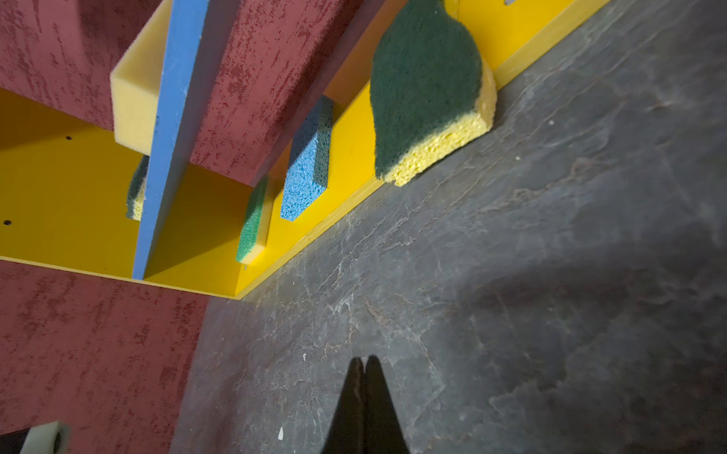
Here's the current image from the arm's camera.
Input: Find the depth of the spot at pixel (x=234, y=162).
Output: about 0.680 m
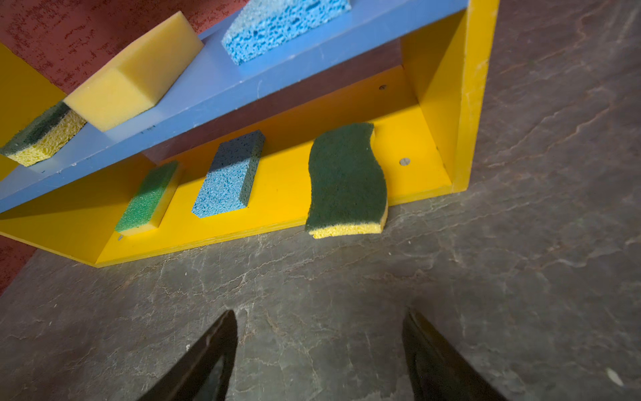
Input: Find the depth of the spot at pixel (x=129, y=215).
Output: about 0.335 m
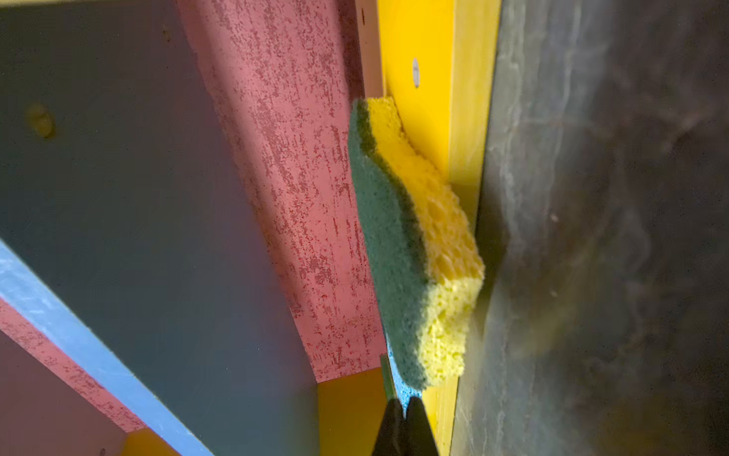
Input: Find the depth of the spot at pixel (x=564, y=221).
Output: about 0.069 m
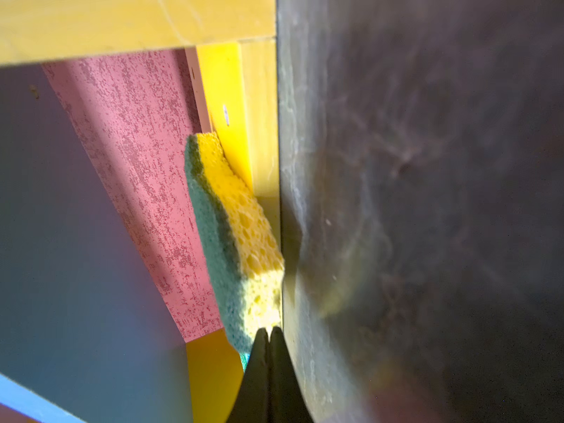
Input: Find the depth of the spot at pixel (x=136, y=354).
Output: about 0.230 m
